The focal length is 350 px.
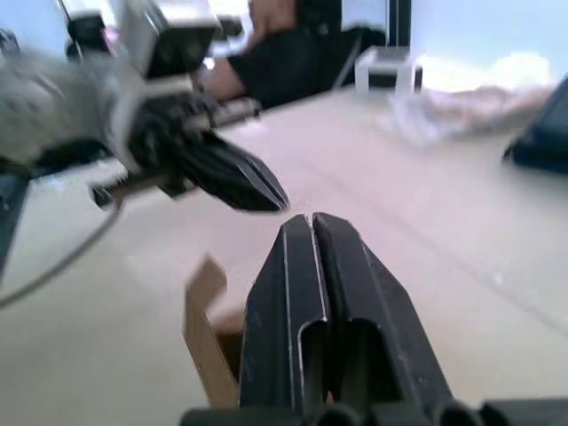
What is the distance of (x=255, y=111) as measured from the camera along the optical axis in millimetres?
246

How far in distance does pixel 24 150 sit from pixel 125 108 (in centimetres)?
8.4

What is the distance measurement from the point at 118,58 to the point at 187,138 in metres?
0.066

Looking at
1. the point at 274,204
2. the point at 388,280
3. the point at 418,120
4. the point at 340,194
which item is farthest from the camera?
the point at 418,120

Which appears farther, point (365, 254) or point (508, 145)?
point (508, 145)

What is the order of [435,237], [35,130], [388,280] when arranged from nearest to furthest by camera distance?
[388,280] → [35,130] → [435,237]

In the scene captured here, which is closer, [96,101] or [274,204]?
[274,204]

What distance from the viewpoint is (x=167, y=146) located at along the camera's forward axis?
20.0 cm

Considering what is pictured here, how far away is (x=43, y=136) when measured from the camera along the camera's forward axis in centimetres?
23.0

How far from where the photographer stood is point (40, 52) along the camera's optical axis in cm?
22.5

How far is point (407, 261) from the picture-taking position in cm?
30.0

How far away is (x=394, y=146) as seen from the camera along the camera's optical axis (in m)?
0.490

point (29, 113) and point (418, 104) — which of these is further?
point (418, 104)

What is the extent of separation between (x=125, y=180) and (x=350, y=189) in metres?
0.275

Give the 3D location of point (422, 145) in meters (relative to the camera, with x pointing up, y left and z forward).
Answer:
(0.088, -0.192, 0.482)

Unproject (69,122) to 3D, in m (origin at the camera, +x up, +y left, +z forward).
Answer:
(0.059, 0.144, 0.232)

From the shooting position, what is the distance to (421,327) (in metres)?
0.063

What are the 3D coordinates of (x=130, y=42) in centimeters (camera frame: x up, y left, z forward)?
(9.0, 8.2, 18.7)

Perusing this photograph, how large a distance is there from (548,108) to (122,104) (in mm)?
456

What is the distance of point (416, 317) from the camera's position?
6.4 centimetres

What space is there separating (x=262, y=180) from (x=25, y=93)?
6.46 inches

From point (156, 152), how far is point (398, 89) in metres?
0.582

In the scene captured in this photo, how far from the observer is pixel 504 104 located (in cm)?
49.8
